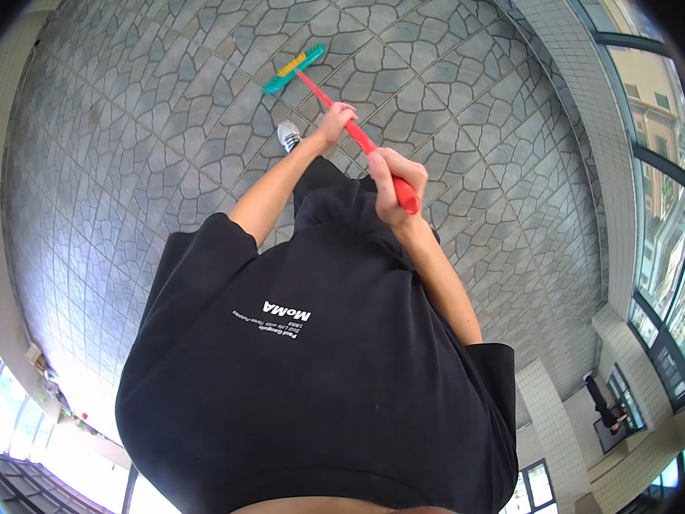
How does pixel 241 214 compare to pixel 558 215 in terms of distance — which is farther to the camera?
pixel 558 215

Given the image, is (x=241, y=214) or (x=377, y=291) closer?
(x=377, y=291)

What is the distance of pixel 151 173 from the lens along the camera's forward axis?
126.3 cm

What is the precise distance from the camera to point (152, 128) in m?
1.111

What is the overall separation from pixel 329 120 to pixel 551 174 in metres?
1.811

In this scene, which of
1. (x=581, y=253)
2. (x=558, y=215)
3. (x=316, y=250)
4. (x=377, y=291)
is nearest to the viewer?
(x=377, y=291)

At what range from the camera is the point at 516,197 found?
1489 millimetres

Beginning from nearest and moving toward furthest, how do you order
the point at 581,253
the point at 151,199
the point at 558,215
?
1. the point at 151,199
2. the point at 558,215
3. the point at 581,253

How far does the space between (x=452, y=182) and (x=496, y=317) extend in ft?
4.466

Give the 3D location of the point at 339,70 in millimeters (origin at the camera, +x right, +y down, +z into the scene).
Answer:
(-3, -937, 1081)

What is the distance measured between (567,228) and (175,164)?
289.8 cm

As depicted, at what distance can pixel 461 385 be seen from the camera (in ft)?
0.739

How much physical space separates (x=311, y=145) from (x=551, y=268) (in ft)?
7.763

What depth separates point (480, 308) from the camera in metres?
1.985

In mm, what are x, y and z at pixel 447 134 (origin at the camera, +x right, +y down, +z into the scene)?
(593, -693, 1291)

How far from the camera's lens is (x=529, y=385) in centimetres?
229.1

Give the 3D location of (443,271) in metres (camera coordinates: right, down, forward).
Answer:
(0.150, 0.021, 0.371)

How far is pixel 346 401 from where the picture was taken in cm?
17.1

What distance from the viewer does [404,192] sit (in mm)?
301

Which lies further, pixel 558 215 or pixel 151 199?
pixel 558 215

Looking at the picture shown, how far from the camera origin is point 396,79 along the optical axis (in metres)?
1.120

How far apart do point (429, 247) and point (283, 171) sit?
25.6 centimetres

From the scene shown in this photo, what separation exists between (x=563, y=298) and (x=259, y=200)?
2.970m
